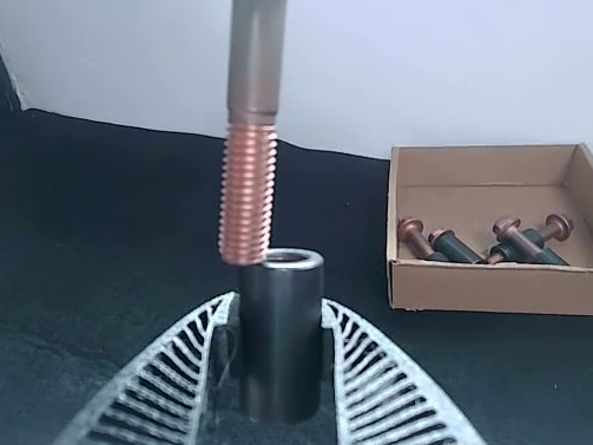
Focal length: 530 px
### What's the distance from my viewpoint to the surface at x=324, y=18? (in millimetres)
458 millimetres or so.

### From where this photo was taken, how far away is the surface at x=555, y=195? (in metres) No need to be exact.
Close to 0.42 metres.

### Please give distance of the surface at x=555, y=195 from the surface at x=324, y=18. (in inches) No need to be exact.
My estimate is 9 inches.

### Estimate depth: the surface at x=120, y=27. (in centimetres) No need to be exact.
Depth: 56 centimetres.

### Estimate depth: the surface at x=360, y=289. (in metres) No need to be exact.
Its depth is about 0.37 metres.

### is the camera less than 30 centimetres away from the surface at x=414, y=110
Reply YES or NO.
NO

